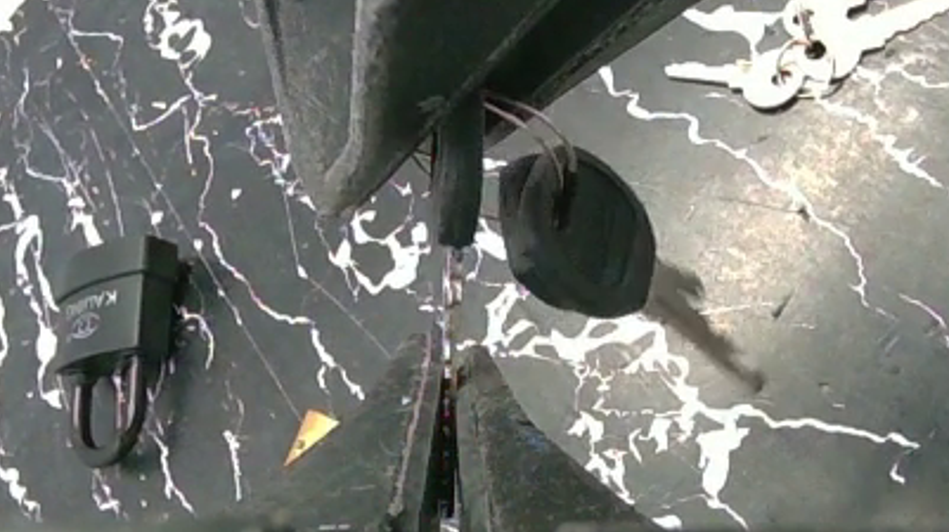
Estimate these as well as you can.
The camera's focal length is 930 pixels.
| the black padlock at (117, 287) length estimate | 8.7 centimeters |
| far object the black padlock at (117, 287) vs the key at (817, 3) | The black padlock |
